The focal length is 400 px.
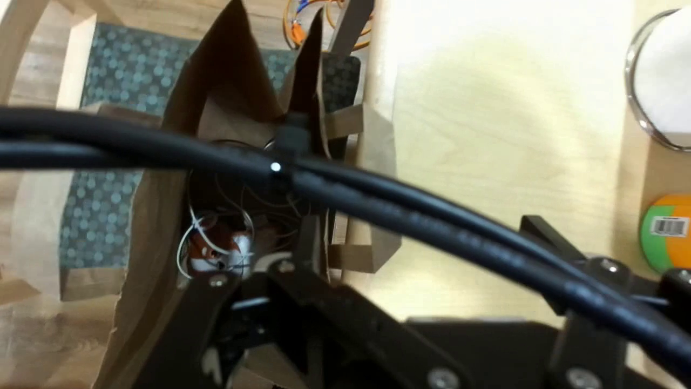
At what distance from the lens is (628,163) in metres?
0.412

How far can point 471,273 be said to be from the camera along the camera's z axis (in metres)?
0.379

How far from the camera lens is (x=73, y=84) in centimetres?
62.1

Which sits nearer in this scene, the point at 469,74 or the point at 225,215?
the point at 469,74

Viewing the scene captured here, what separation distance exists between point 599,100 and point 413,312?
0.947 feet

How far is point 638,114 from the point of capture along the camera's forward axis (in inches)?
16.20

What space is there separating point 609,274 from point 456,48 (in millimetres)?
311

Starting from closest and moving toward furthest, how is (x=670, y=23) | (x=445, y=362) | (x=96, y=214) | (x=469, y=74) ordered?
(x=445, y=362), (x=469, y=74), (x=670, y=23), (x=96, y=214)

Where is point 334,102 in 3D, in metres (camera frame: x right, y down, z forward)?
(-0.023, -0.158, 0.672)

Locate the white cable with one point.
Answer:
[197,223]

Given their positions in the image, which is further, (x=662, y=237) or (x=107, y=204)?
(x=107, y=204)

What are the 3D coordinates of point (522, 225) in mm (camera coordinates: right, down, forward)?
(76, 13, 173)

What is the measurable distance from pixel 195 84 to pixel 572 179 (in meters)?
0.367

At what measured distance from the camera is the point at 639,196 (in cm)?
41.5

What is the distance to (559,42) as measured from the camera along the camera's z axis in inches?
15.76

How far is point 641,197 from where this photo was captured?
0.415 metres

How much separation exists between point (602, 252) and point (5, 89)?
2.489 feet

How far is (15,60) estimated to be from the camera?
1.761ft
